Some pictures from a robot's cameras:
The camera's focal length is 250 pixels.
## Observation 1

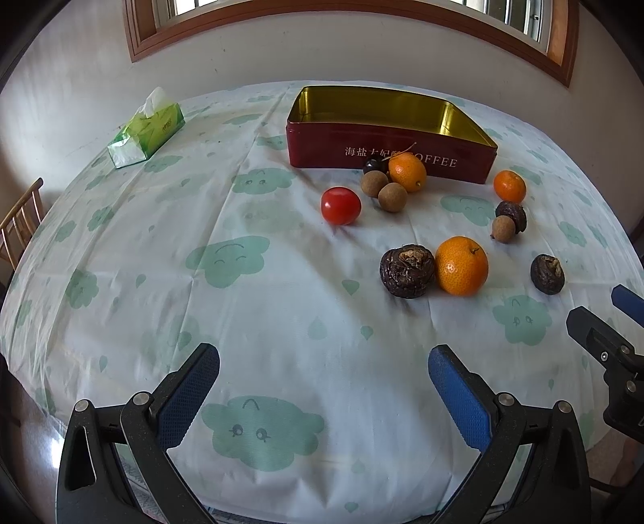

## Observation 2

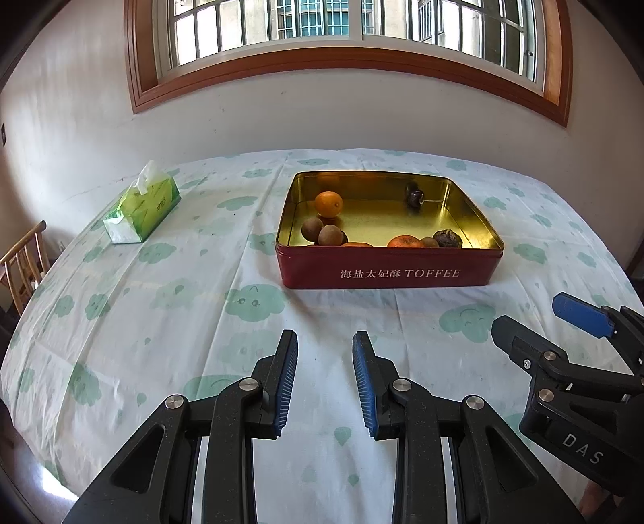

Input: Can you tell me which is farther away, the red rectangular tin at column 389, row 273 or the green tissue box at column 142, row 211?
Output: The green tissue box, it's more distant.
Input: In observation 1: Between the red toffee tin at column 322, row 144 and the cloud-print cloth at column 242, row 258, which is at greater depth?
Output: It's the red toffee tin.
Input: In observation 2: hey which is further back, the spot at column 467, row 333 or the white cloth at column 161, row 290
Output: The white cloth at column 161, row 290.
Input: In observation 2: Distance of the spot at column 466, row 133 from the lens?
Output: It's roughly 0.575 metres from the lens.
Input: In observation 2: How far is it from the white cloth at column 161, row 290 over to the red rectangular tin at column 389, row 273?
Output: Roughly 0.253 metres.
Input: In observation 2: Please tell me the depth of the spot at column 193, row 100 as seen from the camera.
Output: Maybe 0.556 metres.
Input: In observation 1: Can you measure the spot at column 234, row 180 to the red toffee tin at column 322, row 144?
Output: About 0.098 metres apart.
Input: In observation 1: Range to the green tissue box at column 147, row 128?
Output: It's about 0.276 metres away.
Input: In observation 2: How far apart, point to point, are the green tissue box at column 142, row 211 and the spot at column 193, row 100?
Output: About 0.522 metres apart.
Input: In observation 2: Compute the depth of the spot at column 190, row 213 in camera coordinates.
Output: It's 0.369 metres away.
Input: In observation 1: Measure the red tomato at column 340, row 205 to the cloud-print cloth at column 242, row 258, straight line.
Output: Somewhere around 0.083 metres.
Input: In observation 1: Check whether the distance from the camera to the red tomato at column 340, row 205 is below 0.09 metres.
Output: No
